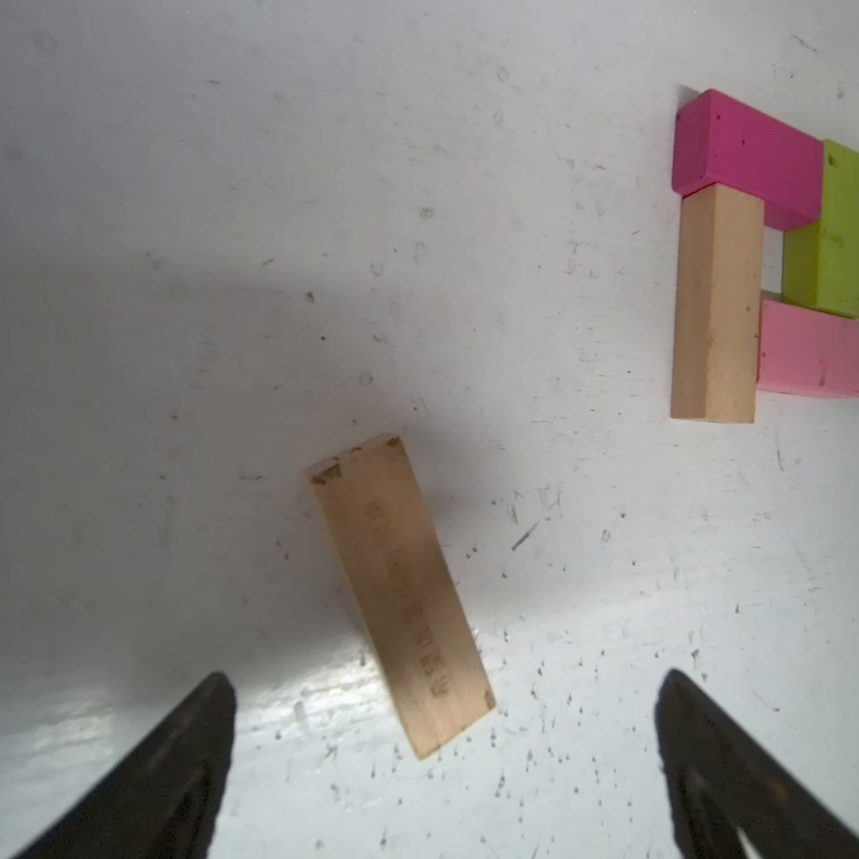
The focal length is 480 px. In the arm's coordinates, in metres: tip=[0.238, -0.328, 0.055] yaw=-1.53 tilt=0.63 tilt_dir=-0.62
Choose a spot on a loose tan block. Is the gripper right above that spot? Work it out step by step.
Loose tan block: pixel (401, 595)
Spot straight below the gripper: (397, 639)
Error right in the picture ≈ 0.000 m
Error up in the picture ≈ 0.010 m
Picture right, in the arm's axes = (cos(yaw), sin(yaw)) = (cos(-1.53), sin(-1.53)) = (0.041, -0.999)
Picture up, in the arm's axes = (-sin(yaw), cos(yaw)) = (0.999, 0.041)
Move = error right × picture right + error up × picture up = 0.000 × (0.041, -0.999) + 0.010 × (0.999, 0.041) = (0.010, 0.000) m
New position = tip + move = (0.238, -0.328) + (0.010, 0.000) = (0.248, -0.328) m
Distance to move = √(0.010² + 0.000²) = 0.010 m
Lined up (within 0.02 m)? 0.010 < 0.02, so yes
